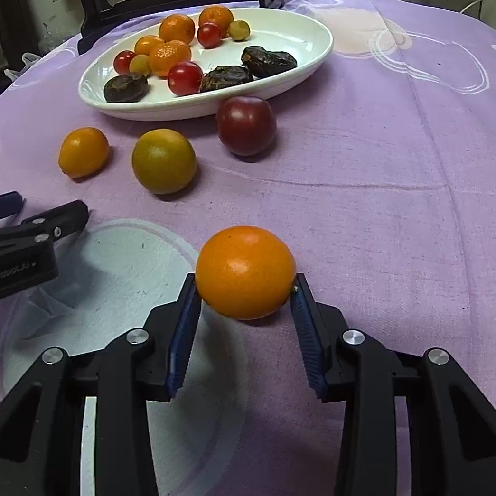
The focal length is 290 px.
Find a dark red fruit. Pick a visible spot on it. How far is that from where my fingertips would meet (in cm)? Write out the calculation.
Where the fingertips would meet: pixel (248, 288), depth ≈ 12.9 cm
Dark red fruit: pixel (246, 121), depth ≈ 16.7 cm
Ahead = object depth - fingertip depth = 16.7 - 12.9 = 3.8 cm
Right of the fingertips ≈ -0.1 cm
Down from the fingertips ≈ -8.7 cm
Straight-line distance = √(ahead² + right² + down²) = √(3.8² + (-0.1)² + (-8.7)²) = 9.5 cm
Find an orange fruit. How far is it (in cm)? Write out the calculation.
Location: (246, 269)
Opposite edges: (198, 259), (291, 286)
Apparent size = √((291 - 198)² + (286 - 259)²) = 97 px
True size ≈ 3.6 cm
Depth = focal length · true size / apparent size = 290 · 3.6 / 97 = 10.8 cm
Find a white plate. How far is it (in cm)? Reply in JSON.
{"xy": [275, 29], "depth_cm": 30.2}
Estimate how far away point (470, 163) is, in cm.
16.0
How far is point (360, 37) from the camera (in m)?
0.284
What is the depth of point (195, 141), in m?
0.204
